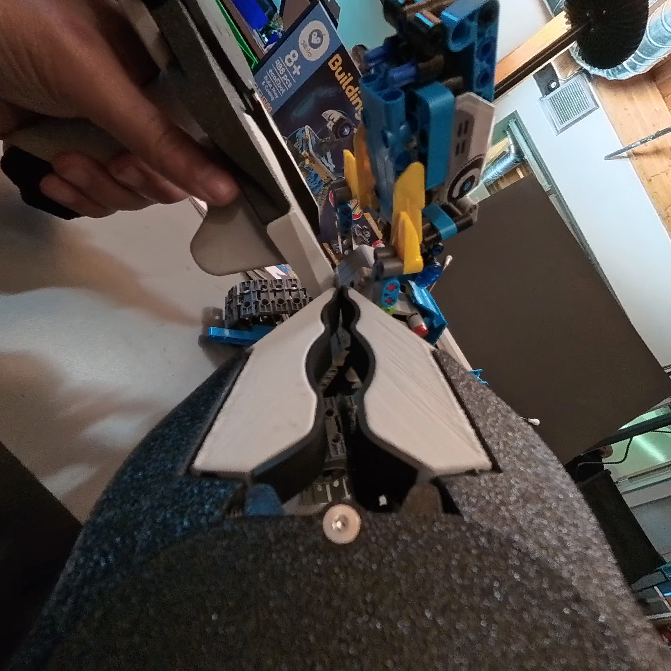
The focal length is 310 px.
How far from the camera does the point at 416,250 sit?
0.120m

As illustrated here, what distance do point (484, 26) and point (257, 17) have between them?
2457mm

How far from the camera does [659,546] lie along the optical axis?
4.120 meters

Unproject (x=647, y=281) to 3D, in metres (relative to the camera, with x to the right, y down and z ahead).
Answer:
(3.408, -0.597, 3.300)

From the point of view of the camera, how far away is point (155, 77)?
0.119m

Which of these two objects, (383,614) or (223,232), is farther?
(223,232)

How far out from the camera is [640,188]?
120.57 inches

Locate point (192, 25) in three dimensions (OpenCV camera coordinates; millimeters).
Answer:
(-47, -102, 101)

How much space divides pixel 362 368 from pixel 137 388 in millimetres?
137

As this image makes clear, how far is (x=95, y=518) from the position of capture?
0.059 meters

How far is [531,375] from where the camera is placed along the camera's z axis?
0.511 meters

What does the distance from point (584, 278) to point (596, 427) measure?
0.815 ft

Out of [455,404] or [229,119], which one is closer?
[455,404]

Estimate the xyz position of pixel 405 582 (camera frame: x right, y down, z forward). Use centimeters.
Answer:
(1.0, 3.5, 4.6)

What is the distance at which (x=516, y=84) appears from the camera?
1.282m

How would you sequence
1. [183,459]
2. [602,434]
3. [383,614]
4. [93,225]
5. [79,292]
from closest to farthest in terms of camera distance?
[383,614] → [183,459] → [79,292] → [93,225] → [602,434]

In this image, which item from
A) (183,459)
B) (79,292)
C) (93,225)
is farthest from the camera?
(93,225)

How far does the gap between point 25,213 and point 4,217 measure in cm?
1.2

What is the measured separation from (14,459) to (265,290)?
0.169 m

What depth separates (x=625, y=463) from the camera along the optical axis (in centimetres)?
415.2

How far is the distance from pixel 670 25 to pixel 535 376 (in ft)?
8.771

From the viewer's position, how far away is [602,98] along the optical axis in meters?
2.914

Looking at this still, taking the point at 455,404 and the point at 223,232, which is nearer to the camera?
the point at 455,404
